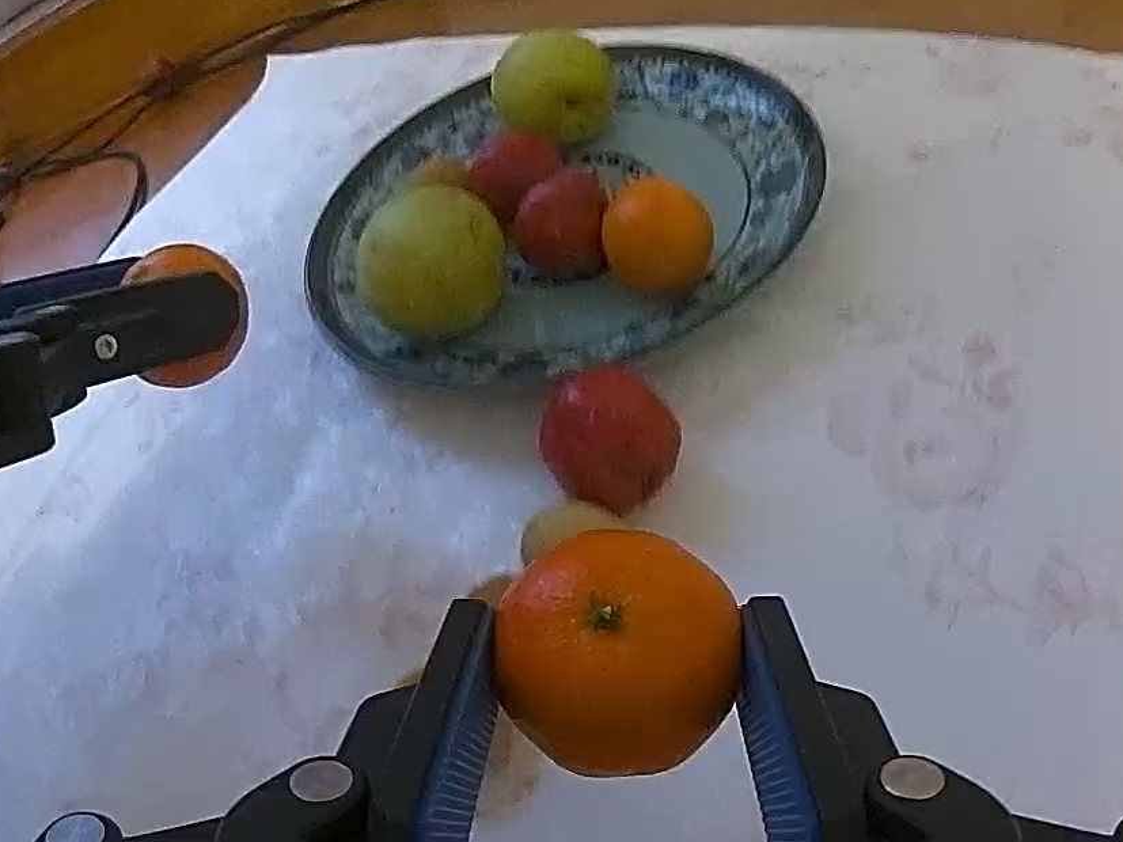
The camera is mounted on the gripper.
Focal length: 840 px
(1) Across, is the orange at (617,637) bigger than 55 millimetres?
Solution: no
